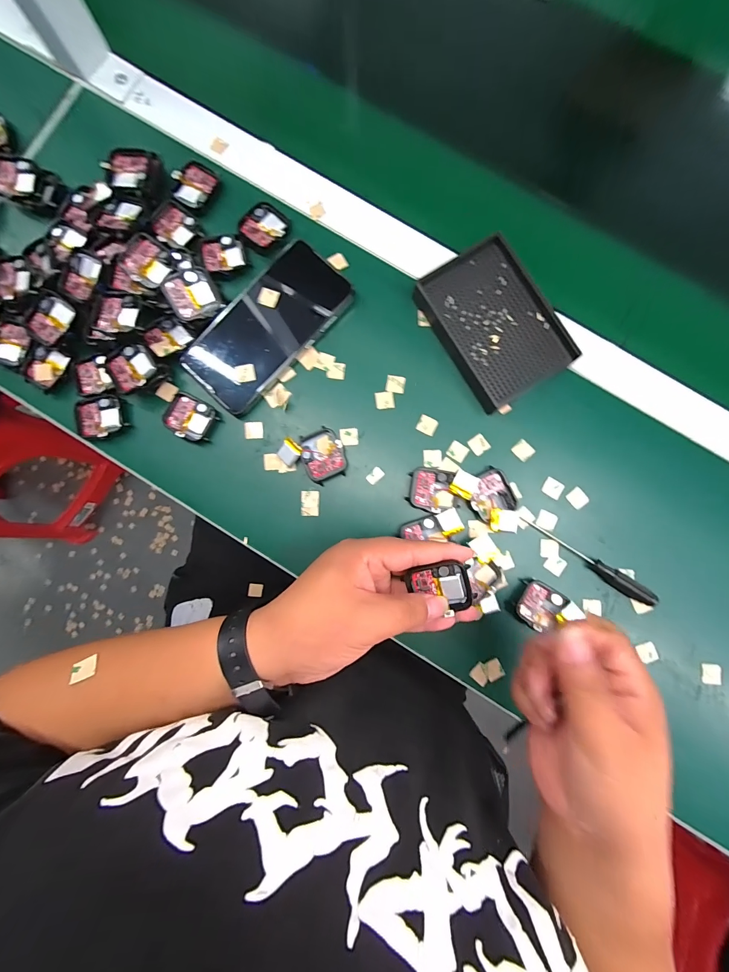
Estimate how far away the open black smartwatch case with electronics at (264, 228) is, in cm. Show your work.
Edges: (278, 210), (246, 246)
Physical size across the line of sight ≈ 4.5 cm
Size in the image = √((278 − 246)² + (246 − 210)²) = 48 px
Focal length ≈ 360 px
Distance from the camera = focal length × physical size / size in the image = 360 × 4.5 / 48 = 33.8 cm
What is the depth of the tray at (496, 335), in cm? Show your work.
Edges: (454, 258), (536, 385)
Physical size across the line of sight ≈ 14.0 cm
Size in the image = √((536 − 454)² + (385 − 258)²) = 151 px
Distance from the camera = focal length × physical size / size in the image = 360 × 14.0 / 151 = 33.4 cm
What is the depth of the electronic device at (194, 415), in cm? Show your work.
Edges: (167, 407), (212, 430)
Physical size across the line of sight ≈ 4.7 cm
Size in the image = √((212 − 167)² + (430 − 407)²) = 51 px
Distance from the camera = focal length × physical size / size in the image = 360 × 4.7 / 51 = 33.2 cm
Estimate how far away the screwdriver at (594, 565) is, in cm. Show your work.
Edges: (520, 517), (657, 604)
Physical size across the line of sight ≈ 14.5 cm
Size in the image = √((657 − 520)² + (604 − 517)²) = 162 px
Distance from the camera = focal length × physical size / size in the image = 360 × 14.5 / 162 = 32.2 cm
